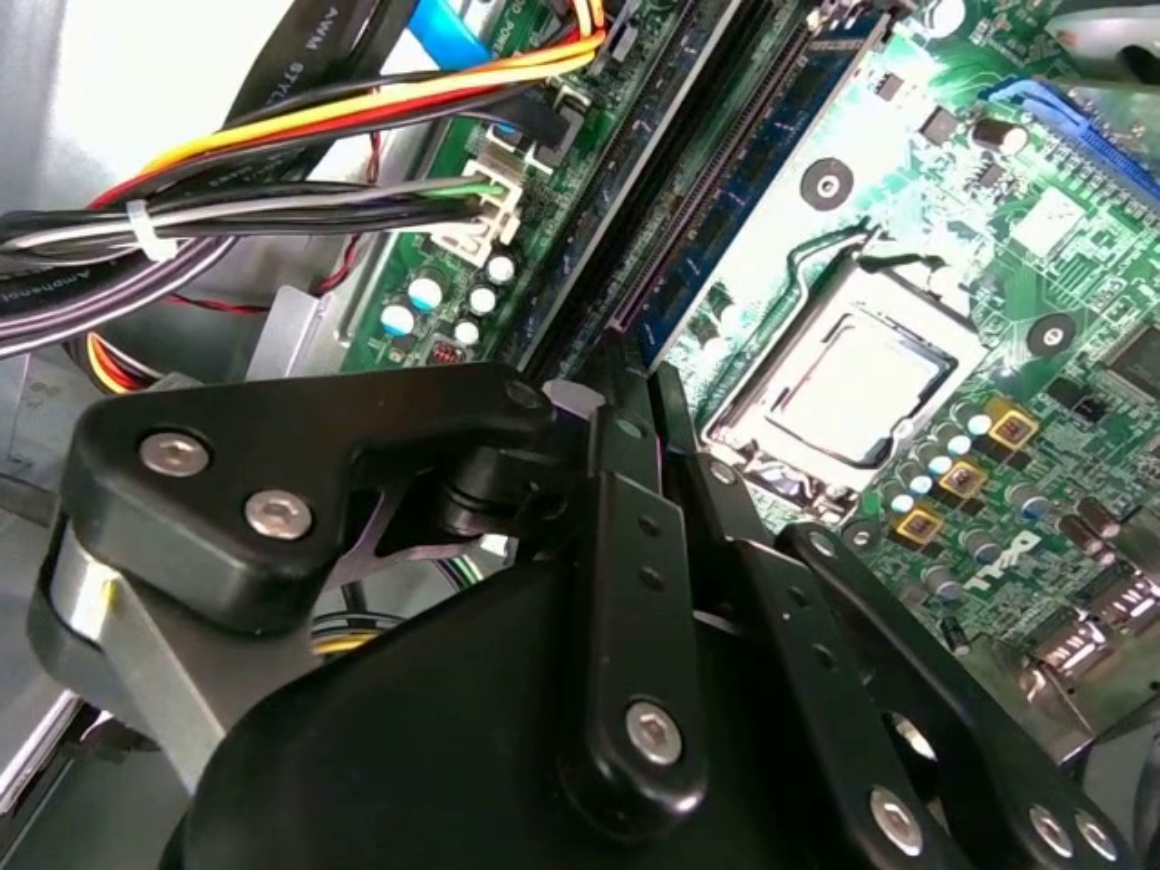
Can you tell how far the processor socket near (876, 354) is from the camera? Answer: 17.9 cm
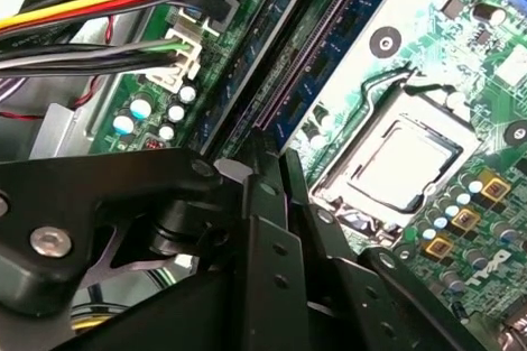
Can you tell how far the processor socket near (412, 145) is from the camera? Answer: 18.3 cm
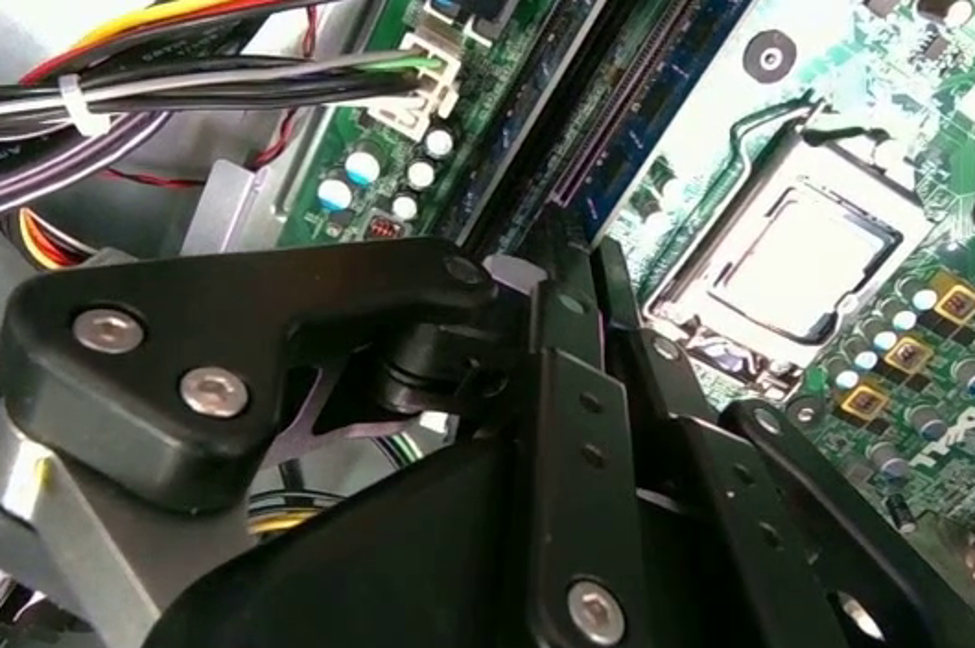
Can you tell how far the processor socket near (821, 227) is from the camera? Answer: 18.0 cm
